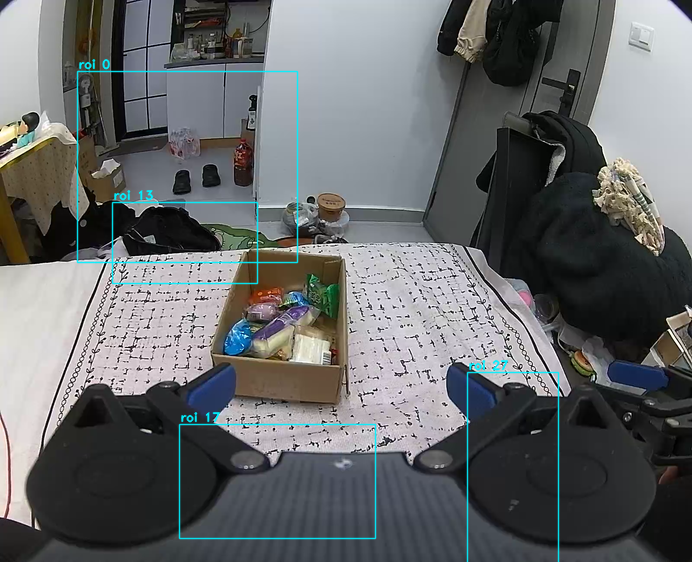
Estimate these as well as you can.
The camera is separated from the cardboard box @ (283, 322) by 17 in.
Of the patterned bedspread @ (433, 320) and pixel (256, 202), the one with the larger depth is pixel (256, 202).
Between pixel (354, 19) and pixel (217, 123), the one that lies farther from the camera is pixel (217, 123).
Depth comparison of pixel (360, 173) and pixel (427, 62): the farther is pixel (360, 173).
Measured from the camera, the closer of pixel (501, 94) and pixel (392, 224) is pixel (501, 94).
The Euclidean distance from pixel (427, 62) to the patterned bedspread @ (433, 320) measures 52 in.
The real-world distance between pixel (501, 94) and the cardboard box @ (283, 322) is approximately 51 in.
